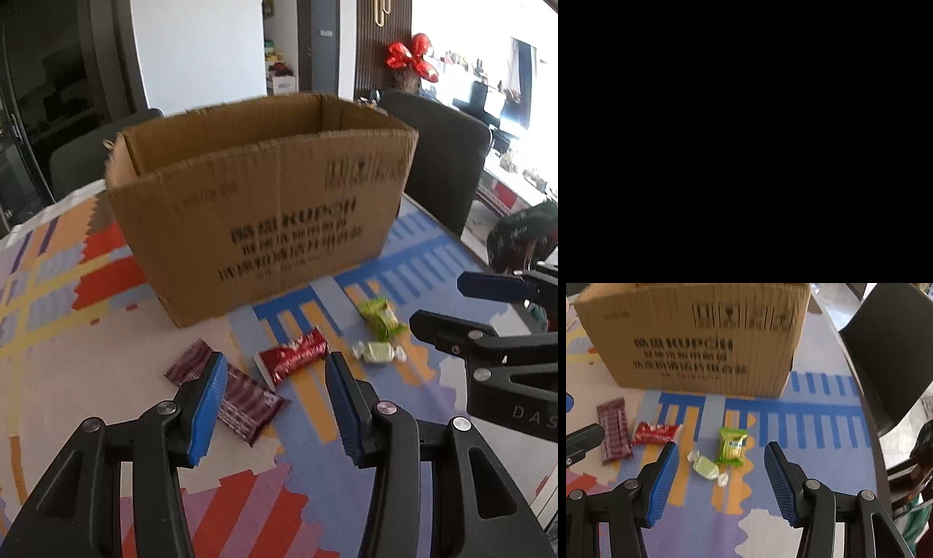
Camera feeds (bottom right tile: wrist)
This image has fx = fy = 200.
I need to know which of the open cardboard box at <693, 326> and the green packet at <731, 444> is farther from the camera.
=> Checking the open cardboard box at <693, 326> against the green packet at <731, 444>, the farther from the camera turns out to be the green packet.
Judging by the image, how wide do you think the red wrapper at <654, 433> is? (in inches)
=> The physical width of the red wrapper at <654, 433> comes out to 0.9 inches.
